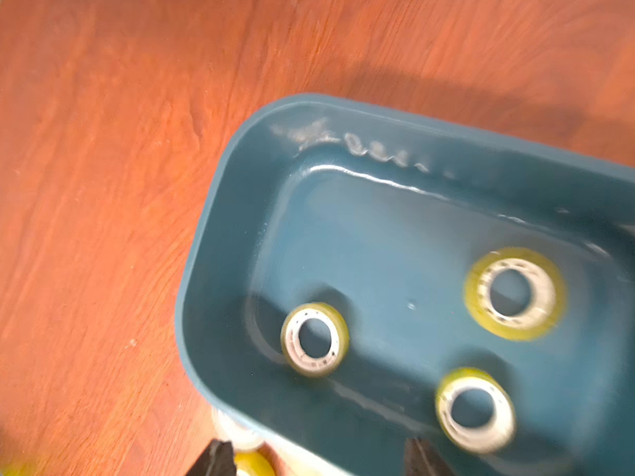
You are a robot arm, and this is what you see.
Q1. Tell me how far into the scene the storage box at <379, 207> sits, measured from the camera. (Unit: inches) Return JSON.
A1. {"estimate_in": 9.2}

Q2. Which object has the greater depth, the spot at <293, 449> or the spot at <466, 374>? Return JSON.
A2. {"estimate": "spot at <466, 374>"}

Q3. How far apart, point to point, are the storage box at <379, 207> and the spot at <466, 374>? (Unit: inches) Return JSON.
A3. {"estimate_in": 4.3}

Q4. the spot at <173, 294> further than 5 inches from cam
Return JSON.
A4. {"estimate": true}

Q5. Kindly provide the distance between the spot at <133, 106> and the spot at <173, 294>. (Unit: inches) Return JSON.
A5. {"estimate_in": 6.0}

